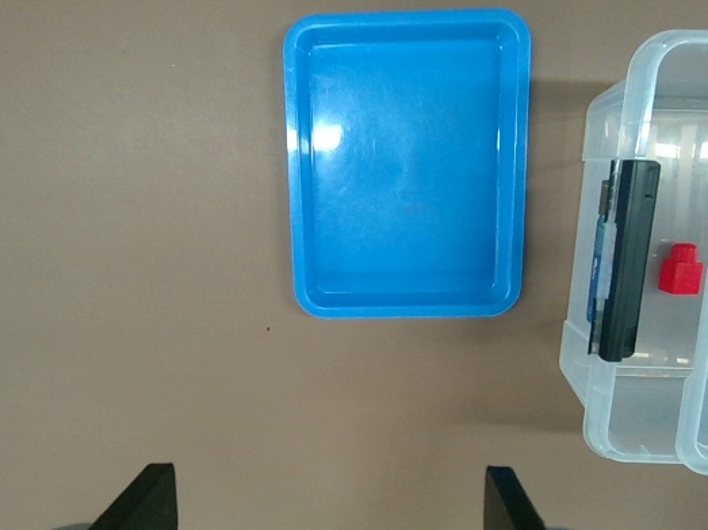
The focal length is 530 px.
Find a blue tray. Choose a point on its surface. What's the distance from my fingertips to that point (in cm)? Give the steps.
Where the fingertips would meet: at (330, 497), depth ≈ 16.4 cm
Blue tray: at (406, 30), depth ≈ 56.0 cm
Ahead = object depth − fingertip depth = 56.0 − 16.4 = 39.6 cm
Right of the fingertips ≈ 5.7 cm
Down from the fingertips ≈ -35.1 cm
Straight-line distance = √(ahead² + right² + down²) = √(39.6² + 5.7² + (-35.1)²) = 53.2 cm
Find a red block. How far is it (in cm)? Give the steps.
Pixel: (680, 271)
Opposite edges: (677, 295), (686, 243)
Size in pixels = √((686 − 677)² + (295 − 243)²) = 53 px
True size ≈ 6.1 cm
Distance = focal length × true size / size in pixels = 530 × 6.1 / 53 = 61.0 cm
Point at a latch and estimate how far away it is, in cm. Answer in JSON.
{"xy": [628, 258], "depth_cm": 45.5}
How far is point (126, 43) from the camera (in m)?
0.59
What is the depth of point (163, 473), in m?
0.14
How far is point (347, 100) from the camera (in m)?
0.60
